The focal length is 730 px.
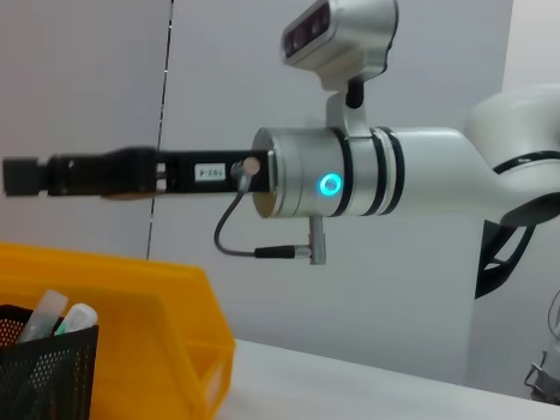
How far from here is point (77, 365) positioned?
0.395 m

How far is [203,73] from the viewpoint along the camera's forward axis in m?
0.907

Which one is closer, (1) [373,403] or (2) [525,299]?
(1) [373,403]

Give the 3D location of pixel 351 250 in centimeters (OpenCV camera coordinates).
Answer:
(8.8, 4.9, 89.3)

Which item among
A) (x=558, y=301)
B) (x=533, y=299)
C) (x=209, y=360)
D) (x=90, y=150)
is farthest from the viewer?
(x=533, y=299)

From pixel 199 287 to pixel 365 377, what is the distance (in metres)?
0.263

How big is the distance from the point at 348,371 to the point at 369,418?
13.8cm

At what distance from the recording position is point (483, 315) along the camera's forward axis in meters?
2.567

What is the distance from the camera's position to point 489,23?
0.865 meters

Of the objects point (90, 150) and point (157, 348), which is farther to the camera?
point (90, 150)

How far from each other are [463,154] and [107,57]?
414mm

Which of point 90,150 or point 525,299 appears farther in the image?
point 525,299

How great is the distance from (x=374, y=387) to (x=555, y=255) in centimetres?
196.7

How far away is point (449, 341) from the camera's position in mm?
882

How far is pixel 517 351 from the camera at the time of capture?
8.367 feet

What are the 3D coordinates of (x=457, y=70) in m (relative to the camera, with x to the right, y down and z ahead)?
(0.208, -0.164, 0.871)

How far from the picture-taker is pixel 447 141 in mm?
540

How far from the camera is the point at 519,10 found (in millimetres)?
2474

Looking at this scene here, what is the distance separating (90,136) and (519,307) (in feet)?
6.870

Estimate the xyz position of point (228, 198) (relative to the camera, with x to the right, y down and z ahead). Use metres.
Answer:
(-0.064, -0.014, 0.909)

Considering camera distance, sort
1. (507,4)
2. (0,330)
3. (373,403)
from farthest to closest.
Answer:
1. (507,4)
2. (373,403)
3. (0,330)

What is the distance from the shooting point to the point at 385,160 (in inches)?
20.32

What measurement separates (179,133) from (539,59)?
74.42 inches
